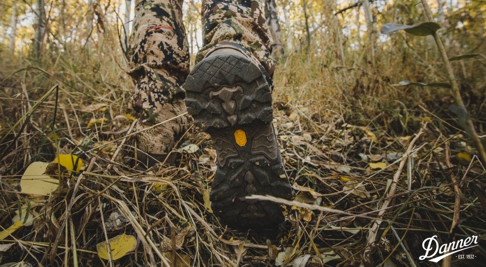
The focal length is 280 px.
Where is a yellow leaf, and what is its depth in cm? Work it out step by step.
Position in the image: (117, 246)
Edge pixels: (97, 253), (136, 240)
Apparent size = √((136 − 97)² + (253 − 240)²) = 41 px
Actual size ≈ 5.7 cm
Depth = focal length × actual size / apparent size = 280 × 5.7 / 41 = 38.9 cm
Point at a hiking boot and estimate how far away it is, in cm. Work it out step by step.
Position in the image: (239, 138)
Edge pixels: (219, 49), (260, 228)
Apparent size = √((260 − 219)² + (228 − 49)²) = 184 px
Actual size ≈ 29.5 cm
Depth = focal length × actual size / apparent size = 280 × 29.5 / 184 = 44.9 cm
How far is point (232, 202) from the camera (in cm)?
46.5
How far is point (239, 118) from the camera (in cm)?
44.4
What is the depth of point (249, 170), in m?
0.462
